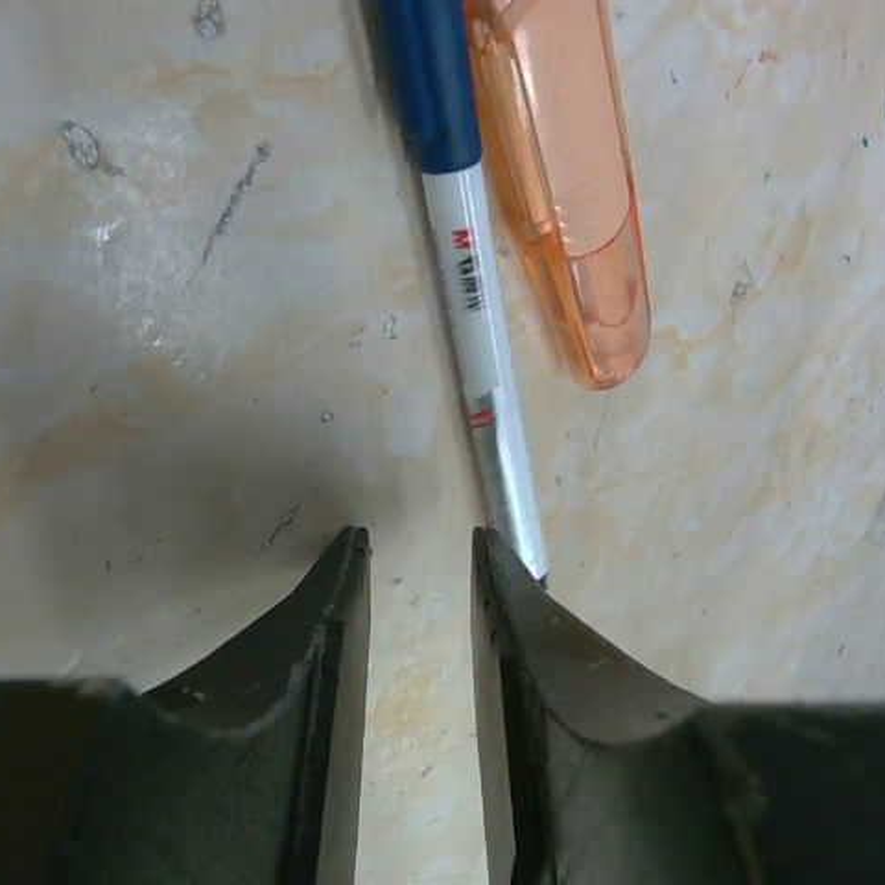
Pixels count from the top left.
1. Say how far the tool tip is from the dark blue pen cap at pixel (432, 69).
That's about 8.1 cm.
